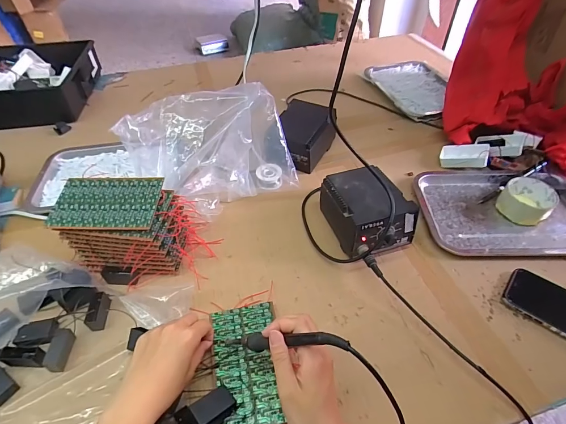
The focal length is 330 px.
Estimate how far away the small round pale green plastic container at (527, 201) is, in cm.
60.1
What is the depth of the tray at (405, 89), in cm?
96.1
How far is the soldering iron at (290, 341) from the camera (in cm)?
37.2
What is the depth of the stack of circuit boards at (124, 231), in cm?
53.2
